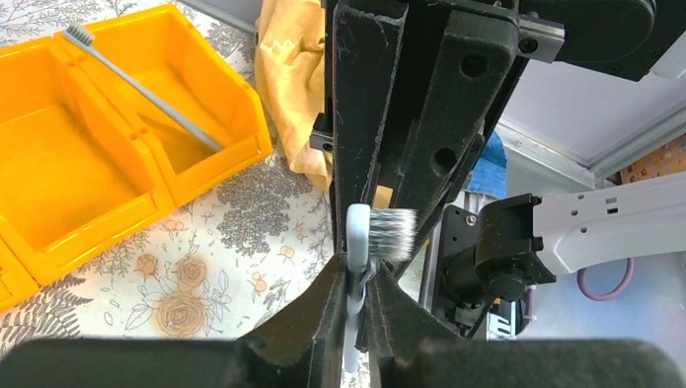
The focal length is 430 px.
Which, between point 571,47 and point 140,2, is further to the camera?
point 140,2

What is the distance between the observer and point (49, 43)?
38.3 cm

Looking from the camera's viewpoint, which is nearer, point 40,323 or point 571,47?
point 571,47

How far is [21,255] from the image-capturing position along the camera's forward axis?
1.050 ft

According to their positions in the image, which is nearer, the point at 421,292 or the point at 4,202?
the point at 4,202

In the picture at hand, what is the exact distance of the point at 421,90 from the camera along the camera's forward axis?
0.462ft

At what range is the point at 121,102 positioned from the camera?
38.0 centimetres

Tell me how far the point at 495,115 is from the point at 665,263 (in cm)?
71.1

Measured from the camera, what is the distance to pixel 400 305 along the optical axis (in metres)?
0.10

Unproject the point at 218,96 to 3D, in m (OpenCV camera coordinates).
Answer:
(-0.134, -0.105, 0.467)

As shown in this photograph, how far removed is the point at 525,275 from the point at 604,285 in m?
0.30

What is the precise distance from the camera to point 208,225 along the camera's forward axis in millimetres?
437

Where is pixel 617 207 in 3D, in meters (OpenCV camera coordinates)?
(0.224, 0.011, 0.334)

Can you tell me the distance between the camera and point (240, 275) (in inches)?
16.69

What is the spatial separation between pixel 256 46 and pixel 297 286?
292 millimetres

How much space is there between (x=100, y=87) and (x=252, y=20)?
0.30 meters

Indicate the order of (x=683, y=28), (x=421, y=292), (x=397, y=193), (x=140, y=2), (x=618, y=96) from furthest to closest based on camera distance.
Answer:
(x=618, y=96) → (x=140, y=2) → (x=421, y=292) → (x=683, y=28) → (x=397, y=193)

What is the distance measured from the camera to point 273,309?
1.380 ft

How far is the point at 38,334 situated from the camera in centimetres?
34.6

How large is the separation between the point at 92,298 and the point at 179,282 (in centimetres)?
7.0

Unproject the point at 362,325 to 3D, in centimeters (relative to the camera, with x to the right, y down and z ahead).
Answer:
(0.7, 4.9, 15.7)

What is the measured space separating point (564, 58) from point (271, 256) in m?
0.34

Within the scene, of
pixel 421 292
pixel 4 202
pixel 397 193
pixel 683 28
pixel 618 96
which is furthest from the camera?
pixel 618 96
